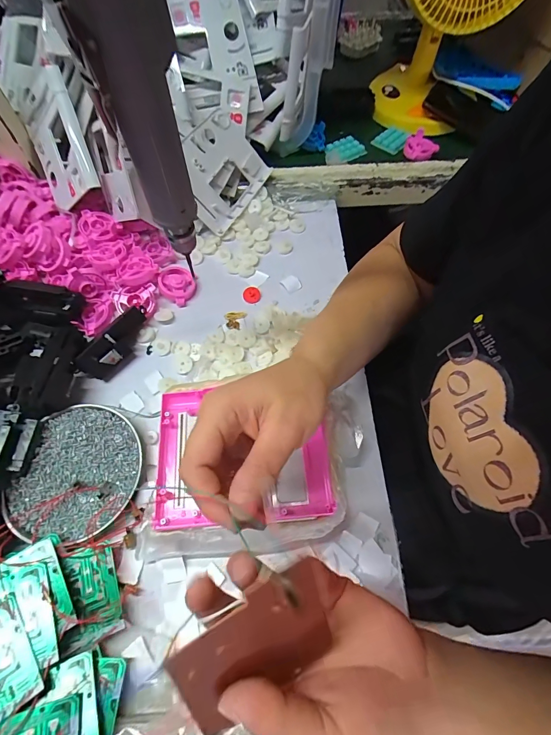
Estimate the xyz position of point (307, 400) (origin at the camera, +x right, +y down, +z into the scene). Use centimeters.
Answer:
(2.0, 2.1, 22.1)

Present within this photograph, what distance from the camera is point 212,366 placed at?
421 millimetres

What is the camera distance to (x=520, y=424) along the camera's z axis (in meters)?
0.215

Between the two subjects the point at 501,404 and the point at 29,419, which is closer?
the point at 501,404

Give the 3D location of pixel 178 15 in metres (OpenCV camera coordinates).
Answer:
(-0.141, -0.510, 0.507)

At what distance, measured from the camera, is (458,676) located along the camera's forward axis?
0.661 feet

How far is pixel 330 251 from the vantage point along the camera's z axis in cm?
50.3

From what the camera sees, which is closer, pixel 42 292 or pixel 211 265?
pixel 42 292

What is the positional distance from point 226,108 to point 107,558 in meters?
0.590

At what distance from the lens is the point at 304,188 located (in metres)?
0.549

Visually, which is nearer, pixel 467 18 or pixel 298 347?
pixel 298 347

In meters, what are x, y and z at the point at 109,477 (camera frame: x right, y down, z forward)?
(-0.171, 0.114, 0.361)

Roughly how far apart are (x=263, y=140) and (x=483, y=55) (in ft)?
1.480

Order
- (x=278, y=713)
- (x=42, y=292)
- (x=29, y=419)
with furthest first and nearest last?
(x=42, y=292) → (x=29, y=419) → (x=278, y=713)

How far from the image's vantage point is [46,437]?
367 mm

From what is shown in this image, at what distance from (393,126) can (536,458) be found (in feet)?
2.112

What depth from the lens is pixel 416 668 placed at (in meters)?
0.189

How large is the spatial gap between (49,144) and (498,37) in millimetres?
774

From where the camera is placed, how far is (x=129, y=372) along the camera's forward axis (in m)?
0.424

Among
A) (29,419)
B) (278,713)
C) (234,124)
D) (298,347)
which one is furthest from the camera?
(234,124)

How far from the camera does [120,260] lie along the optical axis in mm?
465

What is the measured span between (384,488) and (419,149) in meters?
0.549

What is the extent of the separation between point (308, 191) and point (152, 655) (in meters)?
0.603
